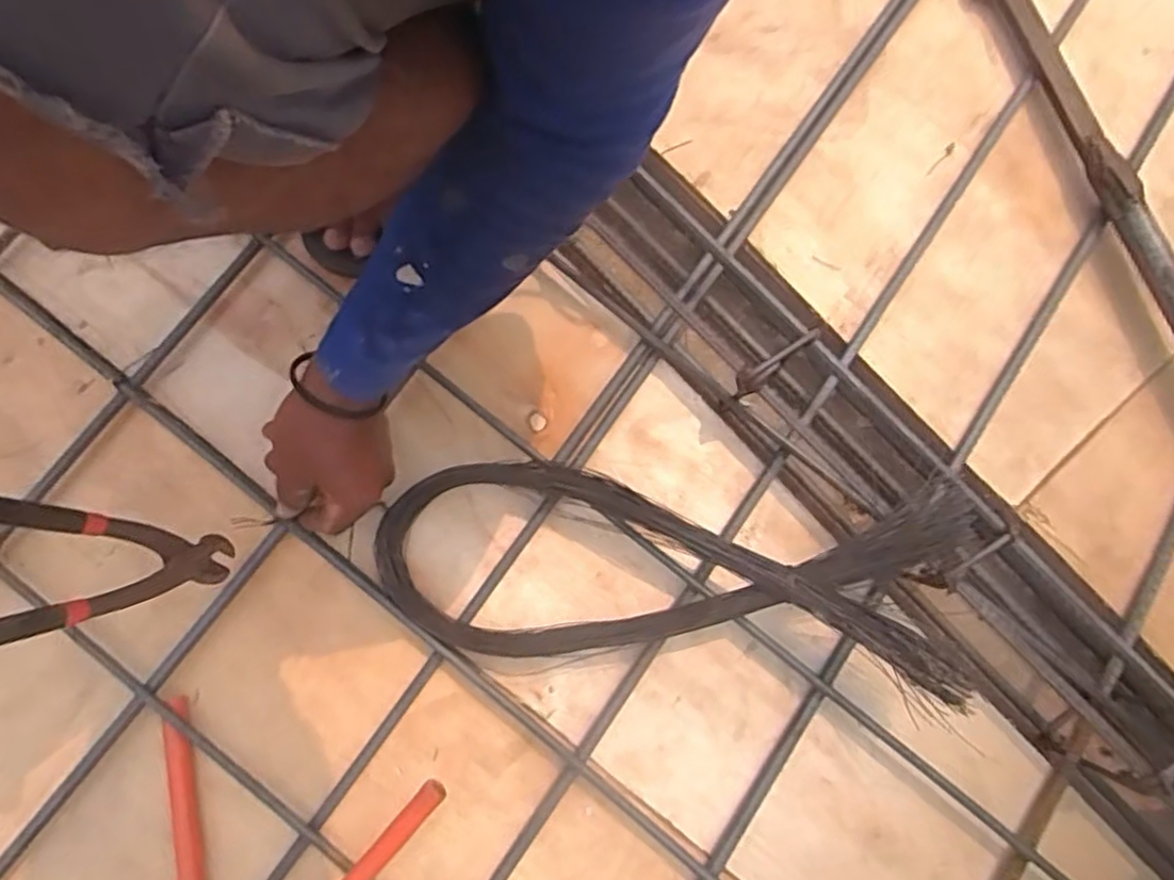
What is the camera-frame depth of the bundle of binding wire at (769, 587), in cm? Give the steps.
Opposite edges: (381, 520), (955, 553)
Real span across the view ≈ 40.3 cm
Apparent span = √((955 - 381)² + (553 - 520)²) = 575 px
Focal length ≈ 720 px
Depth = focal length · real span / apparent span = 720 · 40.3 / 575 = 50.5 cm
